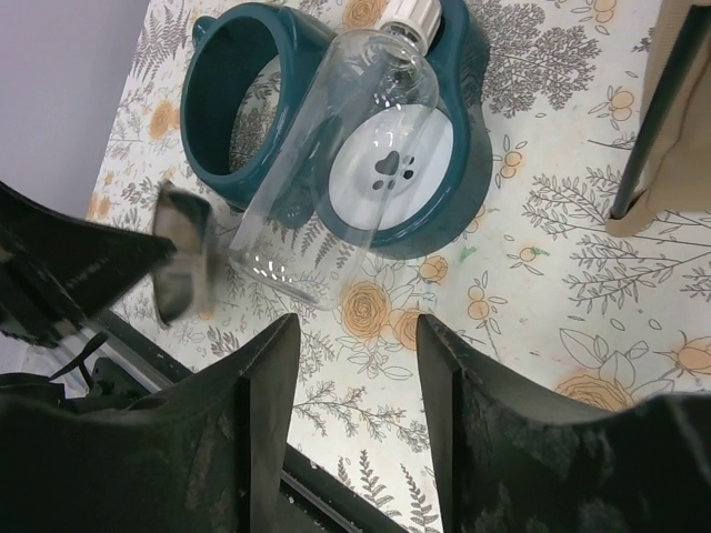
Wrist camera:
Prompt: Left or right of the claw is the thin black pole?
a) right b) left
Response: a

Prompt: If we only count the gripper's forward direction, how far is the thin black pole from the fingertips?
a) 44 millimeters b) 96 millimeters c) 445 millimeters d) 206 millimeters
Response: a

